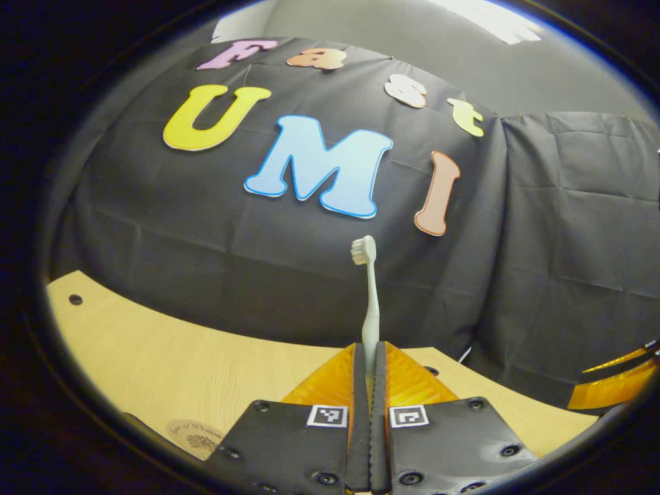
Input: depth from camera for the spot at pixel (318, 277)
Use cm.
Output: 65.5 centimetres
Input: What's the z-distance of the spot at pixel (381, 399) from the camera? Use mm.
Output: 63 millimetres
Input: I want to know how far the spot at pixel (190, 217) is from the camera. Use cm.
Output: 54.6 centimetres
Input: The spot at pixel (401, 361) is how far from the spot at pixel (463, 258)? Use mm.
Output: 805 millimetres
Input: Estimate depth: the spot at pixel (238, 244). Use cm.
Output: 59.5 centimetres
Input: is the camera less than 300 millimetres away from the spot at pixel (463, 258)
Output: nope
